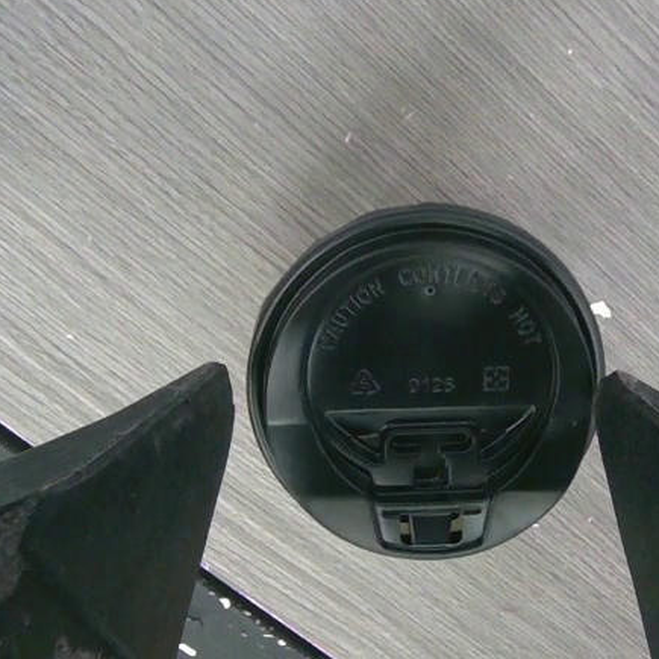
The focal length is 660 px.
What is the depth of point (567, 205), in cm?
24.8
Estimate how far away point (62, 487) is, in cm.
8.1
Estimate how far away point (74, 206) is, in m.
0.238
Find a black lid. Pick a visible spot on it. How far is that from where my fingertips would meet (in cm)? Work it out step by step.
Where the fingertips would meet: pixel (412, 383), depth ≈ 14.9 cm
Black lid: pixel (426, 370), depth ≈ 14.5 cm
Forward = object depth - fingertip depth = 14.5 - 14.9 = -0.4 cm
Right of the fingertips ≈ 0.3 cm
Down from the fingertips ≈ -0.3 cm
Straight-line distance = sqrt(forward^2 + right^2 + down^2) = sqrt((-0.4)^2 + 0.3^2 + (-0.3)^2) = 0.6 cm
